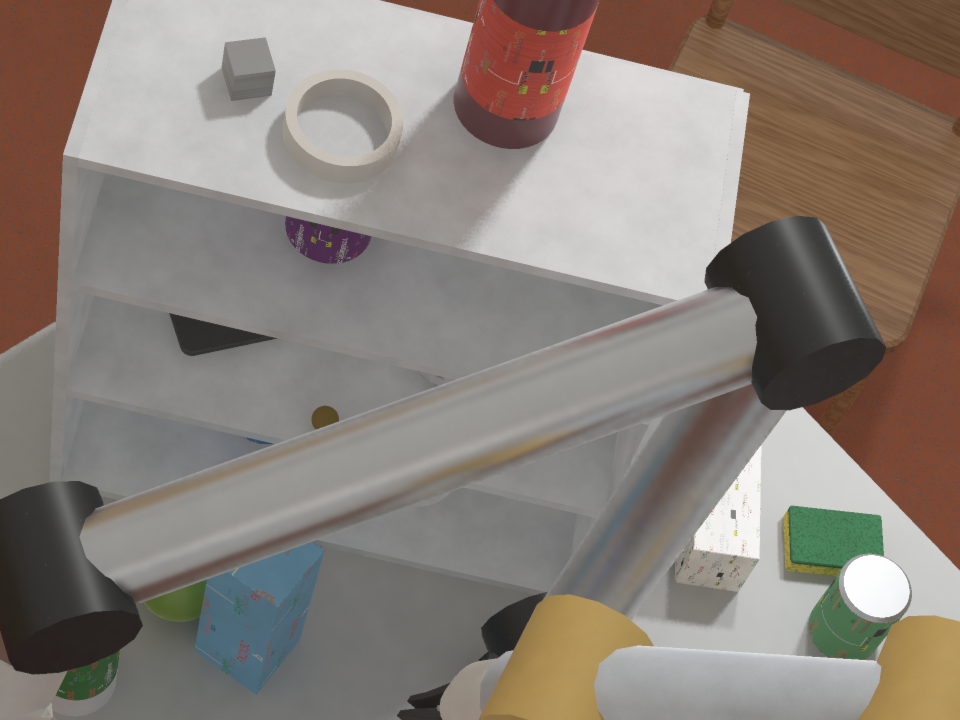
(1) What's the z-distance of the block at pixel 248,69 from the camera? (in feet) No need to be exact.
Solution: 6
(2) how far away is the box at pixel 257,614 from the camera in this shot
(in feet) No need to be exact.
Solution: 7
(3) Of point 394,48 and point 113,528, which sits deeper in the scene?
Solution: point 394,48
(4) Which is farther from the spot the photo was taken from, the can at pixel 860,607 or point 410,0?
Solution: point 410,0
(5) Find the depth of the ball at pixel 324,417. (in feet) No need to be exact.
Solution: 7
